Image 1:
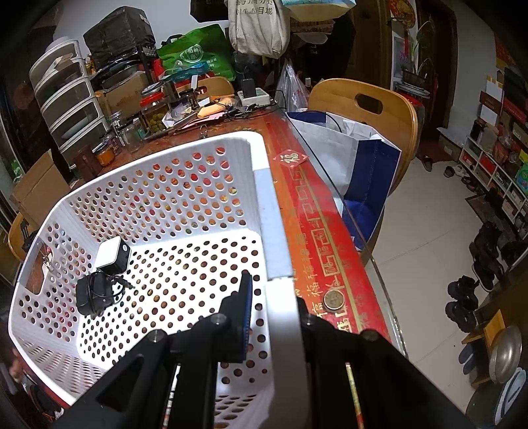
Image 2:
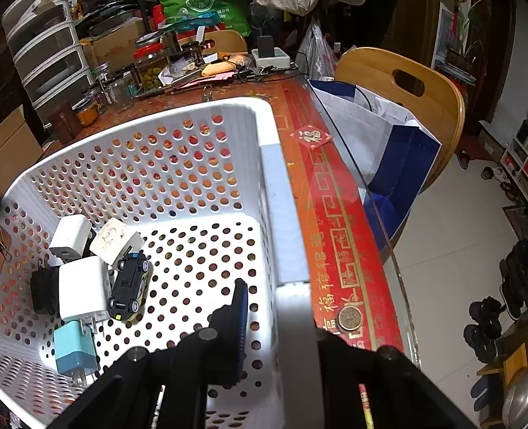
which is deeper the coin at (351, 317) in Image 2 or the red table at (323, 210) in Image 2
red table

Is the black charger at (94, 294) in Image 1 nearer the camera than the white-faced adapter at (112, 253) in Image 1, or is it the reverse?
black charger

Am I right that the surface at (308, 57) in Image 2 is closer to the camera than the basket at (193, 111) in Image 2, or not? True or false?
False.

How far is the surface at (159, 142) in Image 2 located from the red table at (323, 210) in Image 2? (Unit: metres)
0.176

